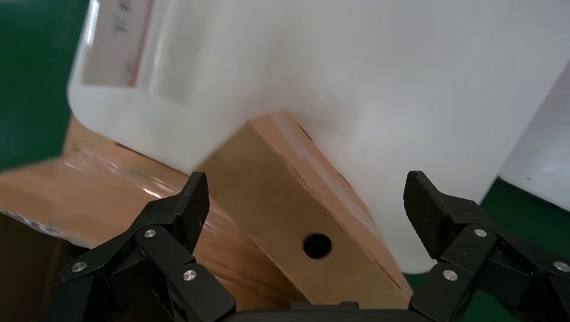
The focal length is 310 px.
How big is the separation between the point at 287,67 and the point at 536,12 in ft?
1.026

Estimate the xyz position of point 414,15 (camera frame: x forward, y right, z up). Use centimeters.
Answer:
(38.1, 15.9, 17.9)

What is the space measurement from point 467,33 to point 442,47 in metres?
0.033

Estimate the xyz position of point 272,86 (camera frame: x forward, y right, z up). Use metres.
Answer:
(0.404, -0.017, 0.097)

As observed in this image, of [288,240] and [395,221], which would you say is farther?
[395,221]

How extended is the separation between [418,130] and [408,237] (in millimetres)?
160

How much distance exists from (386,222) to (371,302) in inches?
10.52

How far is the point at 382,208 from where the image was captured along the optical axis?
1.466 feet

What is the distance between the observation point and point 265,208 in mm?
193

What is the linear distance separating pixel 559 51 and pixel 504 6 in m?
0.096

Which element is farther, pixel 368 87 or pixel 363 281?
pixel 368 87

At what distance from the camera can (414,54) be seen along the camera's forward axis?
39.4cm

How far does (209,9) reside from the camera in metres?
0.384

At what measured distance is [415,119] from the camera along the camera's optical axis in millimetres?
416

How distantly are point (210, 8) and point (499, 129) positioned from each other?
415 mm

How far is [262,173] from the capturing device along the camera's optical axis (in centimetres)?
18.7

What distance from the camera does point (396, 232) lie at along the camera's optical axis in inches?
17.99

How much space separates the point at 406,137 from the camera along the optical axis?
0.421 metres

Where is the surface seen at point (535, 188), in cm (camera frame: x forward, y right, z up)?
(85.6, 69.4, -7.7)

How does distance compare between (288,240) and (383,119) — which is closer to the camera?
(288,240)

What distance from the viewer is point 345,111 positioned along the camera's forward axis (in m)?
0.412
